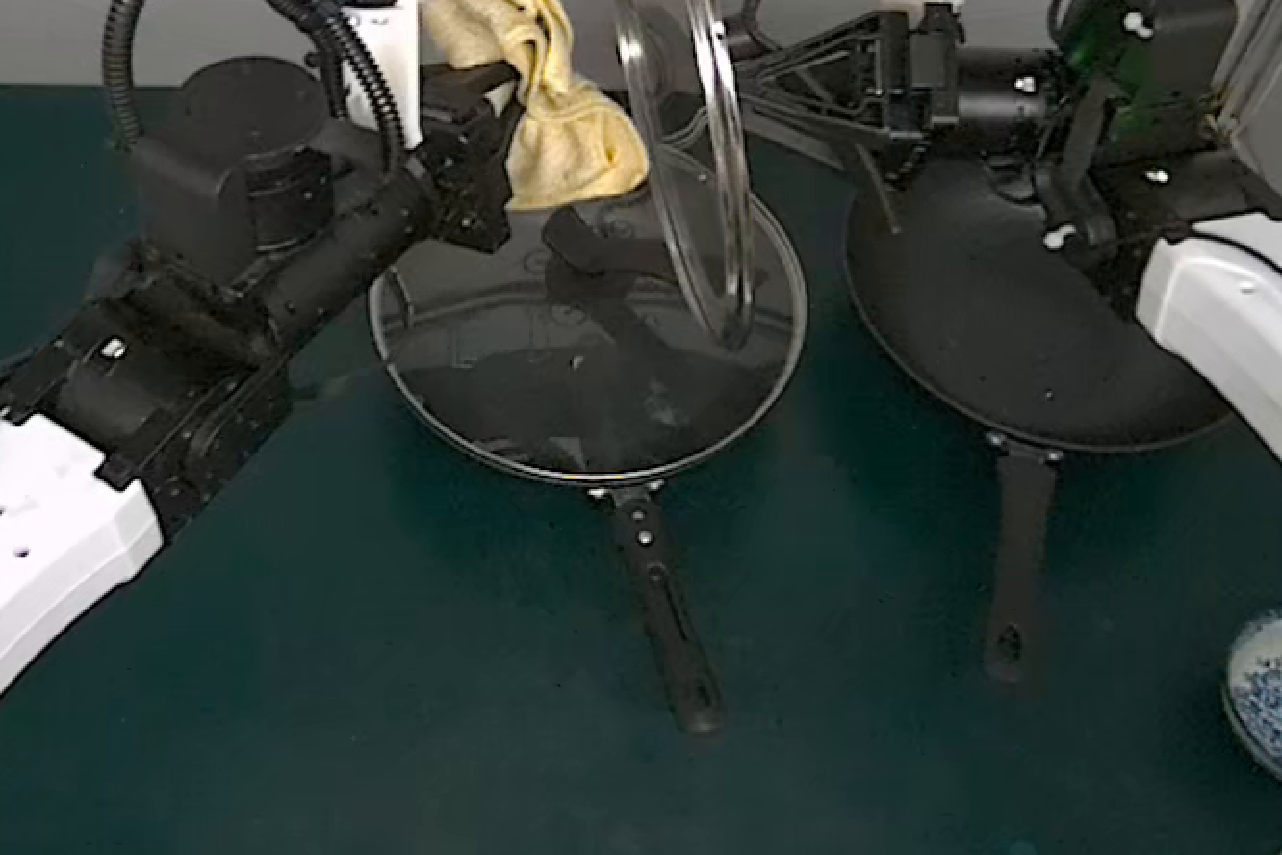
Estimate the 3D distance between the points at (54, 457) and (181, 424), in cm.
4.4
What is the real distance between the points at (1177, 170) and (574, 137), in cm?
27.6
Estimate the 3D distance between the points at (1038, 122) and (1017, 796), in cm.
44.6
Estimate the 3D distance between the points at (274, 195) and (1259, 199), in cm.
43.3
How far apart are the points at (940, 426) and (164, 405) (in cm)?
60.8
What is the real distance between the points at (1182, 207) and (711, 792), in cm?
46.0
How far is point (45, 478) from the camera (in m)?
0.487
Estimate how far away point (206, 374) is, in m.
0.519
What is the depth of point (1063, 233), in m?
0.644
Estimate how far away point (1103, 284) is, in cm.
65.1
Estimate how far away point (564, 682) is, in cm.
90.5
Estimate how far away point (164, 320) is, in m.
0.543
